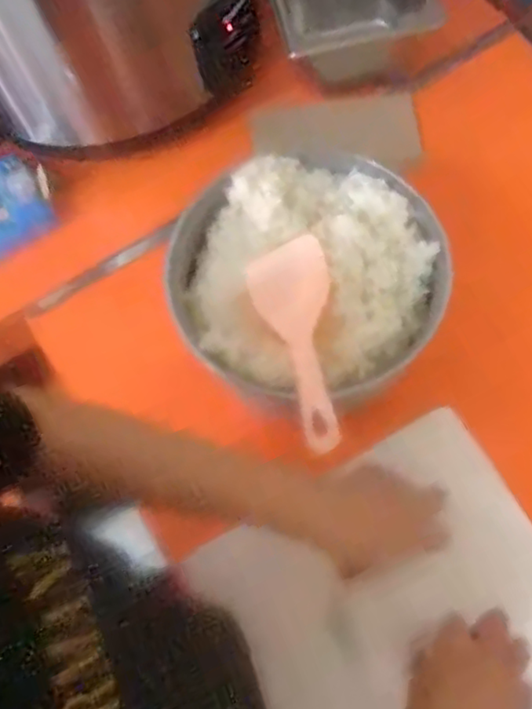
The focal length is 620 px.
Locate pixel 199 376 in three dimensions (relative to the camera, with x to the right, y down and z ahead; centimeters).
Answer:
(-7.6, 2.5, 73.0)

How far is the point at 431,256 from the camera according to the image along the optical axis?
1.668 feet

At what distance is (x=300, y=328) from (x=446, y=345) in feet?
1.209

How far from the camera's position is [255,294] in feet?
1.718

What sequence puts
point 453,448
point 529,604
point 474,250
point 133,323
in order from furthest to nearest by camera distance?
point 474,250 > point 133,323 > point 453,448 > point 529,604

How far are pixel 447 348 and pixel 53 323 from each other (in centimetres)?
48.3

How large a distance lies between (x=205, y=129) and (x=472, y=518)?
514 millimetres

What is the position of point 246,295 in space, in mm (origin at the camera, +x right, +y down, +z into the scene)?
(-16, -50, 525)

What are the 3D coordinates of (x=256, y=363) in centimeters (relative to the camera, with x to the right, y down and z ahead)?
(-0.7, 0.7, 49.2)

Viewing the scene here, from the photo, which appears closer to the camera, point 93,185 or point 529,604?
point 529,604

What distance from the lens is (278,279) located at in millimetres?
524

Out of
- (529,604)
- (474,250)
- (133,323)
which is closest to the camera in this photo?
(529,604)

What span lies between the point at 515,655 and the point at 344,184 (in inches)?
15.39

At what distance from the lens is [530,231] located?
756 millimetres

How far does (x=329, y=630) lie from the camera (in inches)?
22.21

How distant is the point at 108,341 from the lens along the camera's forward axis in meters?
0.700

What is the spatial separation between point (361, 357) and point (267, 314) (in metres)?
0.085

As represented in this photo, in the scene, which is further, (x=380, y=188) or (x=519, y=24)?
(x=519, y=24)

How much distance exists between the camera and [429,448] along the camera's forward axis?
0.576m

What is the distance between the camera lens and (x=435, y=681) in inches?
16.64

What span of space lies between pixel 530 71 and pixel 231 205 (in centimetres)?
40.1

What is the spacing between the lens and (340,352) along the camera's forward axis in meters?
0.499

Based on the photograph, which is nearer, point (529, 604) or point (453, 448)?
point (529, 604)
